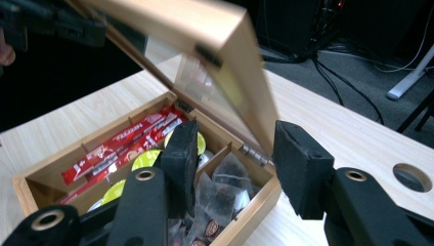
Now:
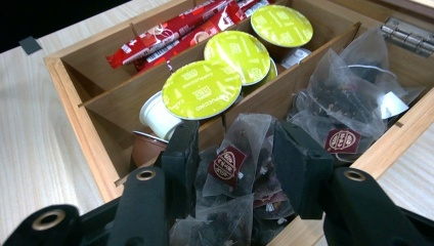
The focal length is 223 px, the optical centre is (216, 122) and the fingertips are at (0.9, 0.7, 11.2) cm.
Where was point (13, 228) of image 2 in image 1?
out of view
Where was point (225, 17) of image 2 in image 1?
[148, 139]
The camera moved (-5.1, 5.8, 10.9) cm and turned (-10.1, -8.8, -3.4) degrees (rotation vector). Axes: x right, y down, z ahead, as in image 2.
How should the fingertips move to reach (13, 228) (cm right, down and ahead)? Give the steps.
Match in image 1: out of view, so can't triangulate
Depth ≈ 18.4 cm
Right of the camera = (x - centre x) × depth / focal length = (13 - 216) × 18.4 / 223 = -16.7 cm
Down from the camera = (y - centre y) × depth / focal length = (228 - 122) × 18.4 / 223 = 8.7 cm
From the fingertips = (right, down, depth) - fingertips = (-16.7, 8.7, 18.4) - (0.9, 0.7, 11.2) = (-17.6, 8.0, 7.2) cm
Between the fingers? no
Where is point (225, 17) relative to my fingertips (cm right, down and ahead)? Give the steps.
Match in image 1: (148, 139)
Lens distortion: small
With the camera's turn undone = (148, 139) rotated by (10.1, 8.8, 3.4) degrees = (184, 97)
Disparity in y = 97 - 17 = 80 px
Pixels from centre = 97 - 122 = -25 px
Depth = (focal length × move down - pixels from centre × move ahead) / disparity = (223 × 5.8 - (-25) × 10.9) / 80 = (1293.4 - (-272.5)) / 80 = 1565.9 / 80 = 19.6 cm
Right of the camera = (x - centre x) × depth / focal length = (225 - 216) × 19.6 / 223 = 0.8 cm
Down from the camera = (y - centre y) × depth / focal length = (17 - 122) × 19.6 / 223 = -9.2 cm
From the fingertips = (right, down, depth) - fingertips = (0.8, -9.2, 19.6) - (0.9, 0.7, 11.2) = (-0.1, -9.9, 8.4) cm
Between the fingers? no
